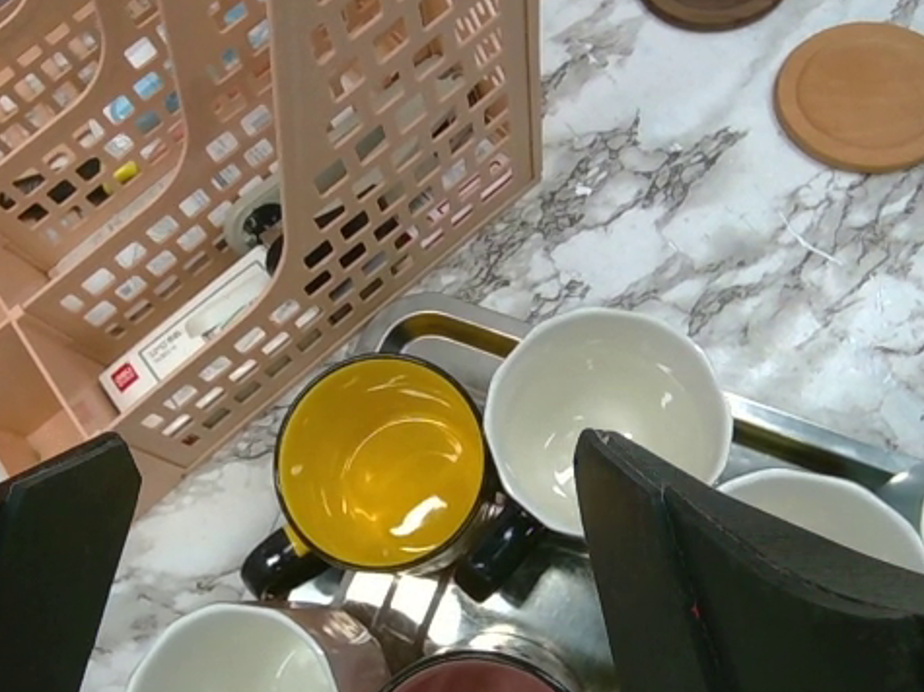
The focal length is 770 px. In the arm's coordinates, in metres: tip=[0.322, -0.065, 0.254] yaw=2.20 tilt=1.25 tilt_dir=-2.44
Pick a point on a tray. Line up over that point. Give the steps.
Tray: pixel (545, 605)
Where the gripper would land: (450, 542)
Error right in the image: about 0.033 m
Error up in the image: about -0.019 m
Image right, in the arm's axes = (cos(yaw), sin(yaw)) = (cos(2.20), sin(2.20)) = (-0.589, 0.808)
Image up, in the arm's axes = (-sin(yaw), cos(yaw)) = (-0.808, -0.589)
Move = error right * image right + error up * image up = 0.033 * (-0.589, 0.808) + (-0.019) * (-0.808, -0.589) = (-0.004, 0.038) m
Goal = tip + move = (0.322, -0.065) + (-0.004, 0.038) = (0.318, -0.027) m
Length of the move = sqrt((-0.004)^2 + 0.038^2) = 0.038 m
Lined up before moving (within 0.02 m)? 0.038 >= 0.02, so no
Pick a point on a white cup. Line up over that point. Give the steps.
White cup: pixel (831, 508)
Where the gripper would land: (450, 542)
Error right in the image: about 0.127 m
Error up in the image: about 0.005 m
Image right, in the arm's axes = (cos(yaw), sin(yaw)) = (cos(2.20), sin(2.20)) = (-0.589, 0.808)
Image up, in the arm's axes = (-sin(yaw), cos(yaw)) = (-0.808, -0.589)
Move = error right * image right + error up * image up = 0.127 * (-0.589, 0.808) + 0.005 * (-0.808, -0.589) = (-0.079, 0.100) m
Goal = tip + move = (0.322, -0.065) + (-0.079, 0.100) = (0.243, 0.035) m
Length of the move = sqrt((-0.079)^2 + 0.100^2) = 0.127 m
Lined up before moving (within 0.02 m)? 0.127 >= 0.02, so no
